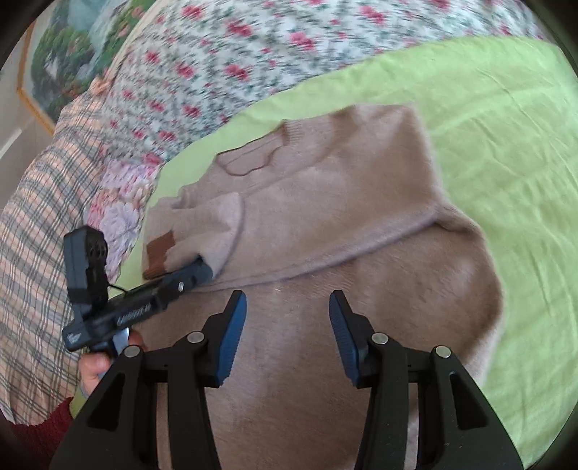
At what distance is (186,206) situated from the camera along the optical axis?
0.386m

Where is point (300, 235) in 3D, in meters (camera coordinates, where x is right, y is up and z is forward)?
(0.013, 0.002, 0.223)

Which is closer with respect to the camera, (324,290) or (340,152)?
(324,290)

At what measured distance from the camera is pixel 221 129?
46.4cm

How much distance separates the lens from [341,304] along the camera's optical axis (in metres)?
0.099

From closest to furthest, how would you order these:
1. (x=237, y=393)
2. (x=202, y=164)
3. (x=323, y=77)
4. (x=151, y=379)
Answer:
(x=151, y=379) → (x=237, y=393) → (x=323, y=77) → (x=202, y=164)

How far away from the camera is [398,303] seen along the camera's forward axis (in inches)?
5.58

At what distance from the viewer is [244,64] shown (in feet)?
1.132

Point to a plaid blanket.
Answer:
(36, 235)

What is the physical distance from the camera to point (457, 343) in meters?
0.100

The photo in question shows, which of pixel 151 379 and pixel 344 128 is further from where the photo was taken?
pixel 344 128

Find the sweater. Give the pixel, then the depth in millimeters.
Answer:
(343, 216), 205 millimeters

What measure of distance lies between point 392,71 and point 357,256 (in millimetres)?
316

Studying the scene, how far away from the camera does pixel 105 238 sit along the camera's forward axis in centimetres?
51.0

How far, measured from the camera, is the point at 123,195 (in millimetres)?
554

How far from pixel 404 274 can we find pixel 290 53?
42.7 centimetres

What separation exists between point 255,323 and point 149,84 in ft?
1.896

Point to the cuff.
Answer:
(158, 253)

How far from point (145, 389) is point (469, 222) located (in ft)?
0.712

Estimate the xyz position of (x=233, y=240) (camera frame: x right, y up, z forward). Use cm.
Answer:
(-6.3, -0.3, 25.6)
